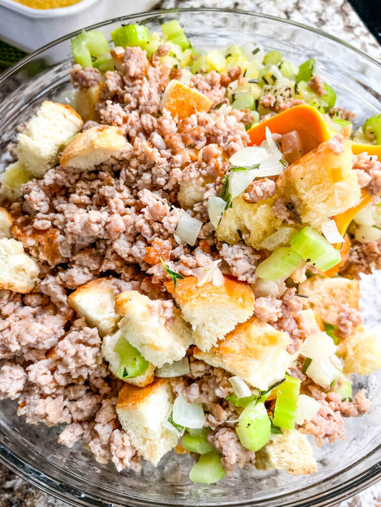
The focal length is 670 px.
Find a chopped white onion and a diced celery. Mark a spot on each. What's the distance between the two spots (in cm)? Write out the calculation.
Chopped white onion: at (248, 156), depth ≈ 27.5 cm
Diced celery: at (286, 403), depth ≈ 28.0 cm
Difference across the image ≈ 10.4 cm
Depth difference = 28.0 - 27.5 = 0.5 cm
Straight-line distance = √(difference across the image² + depth difference²) = √(10.4² + 0.5²) = 10.4 cm
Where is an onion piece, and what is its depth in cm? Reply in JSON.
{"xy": [278, 238], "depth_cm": 27.1}
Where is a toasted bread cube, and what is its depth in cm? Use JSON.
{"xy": [252, 353], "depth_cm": 26.5}
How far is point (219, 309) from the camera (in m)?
0.26
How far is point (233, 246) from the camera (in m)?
0.28
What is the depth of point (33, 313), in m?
0.30
